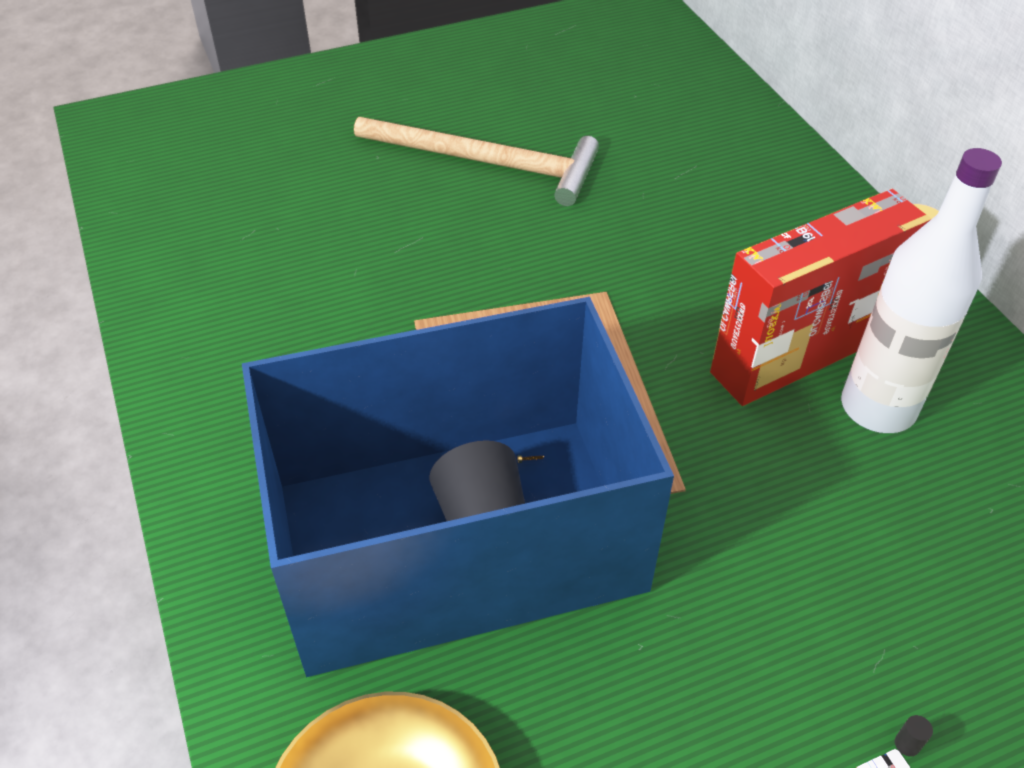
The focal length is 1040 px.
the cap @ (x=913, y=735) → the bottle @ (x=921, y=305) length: 36 centimeters
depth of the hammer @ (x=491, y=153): 129 centimeters
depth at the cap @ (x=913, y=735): 79 centimeters
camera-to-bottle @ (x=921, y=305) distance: 90 centimeters
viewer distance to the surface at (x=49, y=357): 196 centimeters
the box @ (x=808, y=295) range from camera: 96 centimeters
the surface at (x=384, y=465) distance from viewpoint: 99 centimeters
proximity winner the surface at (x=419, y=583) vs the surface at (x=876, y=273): the surface at (x=419, y=583)
